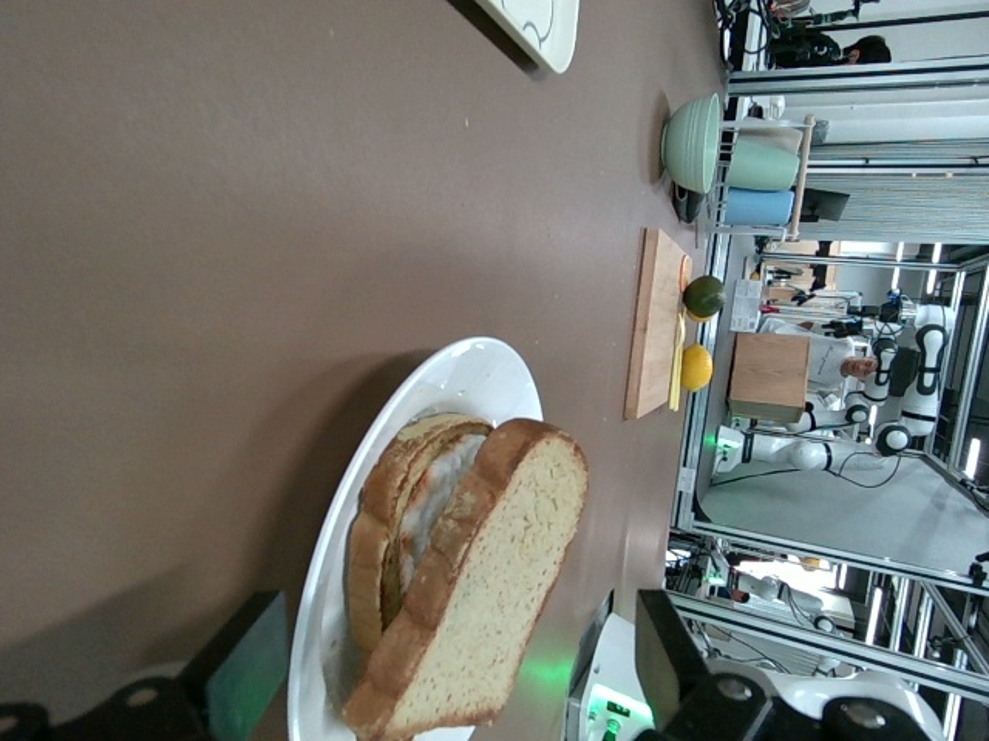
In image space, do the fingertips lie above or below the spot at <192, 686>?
above
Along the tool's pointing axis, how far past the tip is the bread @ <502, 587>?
approximately 9.9 centimetres
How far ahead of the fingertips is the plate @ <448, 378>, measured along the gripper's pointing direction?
approximately 11.5 centimetres
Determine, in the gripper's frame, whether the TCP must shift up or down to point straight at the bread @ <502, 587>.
down
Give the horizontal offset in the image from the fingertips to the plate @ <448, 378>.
left 1.3 centimetres
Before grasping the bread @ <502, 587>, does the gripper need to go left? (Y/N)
N
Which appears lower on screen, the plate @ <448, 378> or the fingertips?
the fingertips
